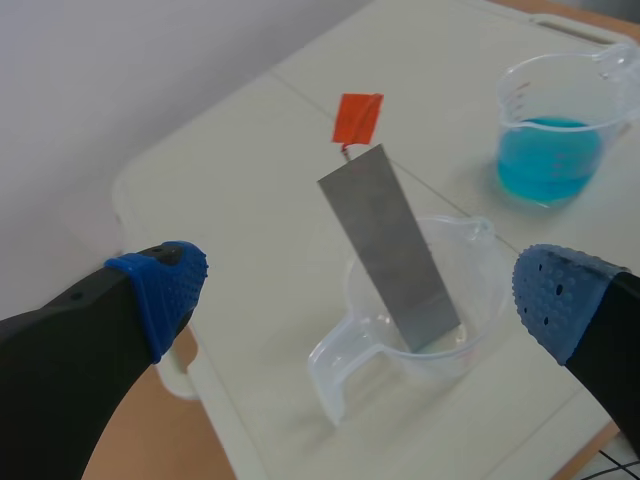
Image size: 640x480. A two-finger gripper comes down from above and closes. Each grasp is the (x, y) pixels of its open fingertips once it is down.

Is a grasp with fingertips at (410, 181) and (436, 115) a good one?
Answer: No

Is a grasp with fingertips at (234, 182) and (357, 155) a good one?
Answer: No

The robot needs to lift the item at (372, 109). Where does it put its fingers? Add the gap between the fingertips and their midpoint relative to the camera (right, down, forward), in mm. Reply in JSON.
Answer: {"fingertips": [[298, 164], [427, 132]], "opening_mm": 71, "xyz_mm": [21, -53, 211]}

